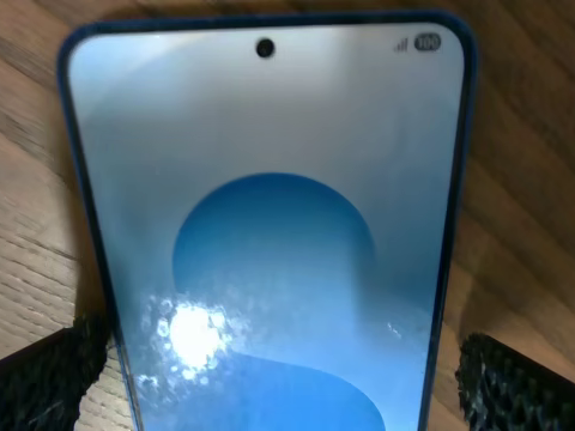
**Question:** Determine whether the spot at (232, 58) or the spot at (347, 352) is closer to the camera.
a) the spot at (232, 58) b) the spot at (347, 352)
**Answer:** a) the spot at (232, 58)

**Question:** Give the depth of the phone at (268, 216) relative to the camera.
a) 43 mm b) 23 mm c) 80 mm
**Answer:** c) 80 mm

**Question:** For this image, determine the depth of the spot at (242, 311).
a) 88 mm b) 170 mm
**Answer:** a) 88 mm

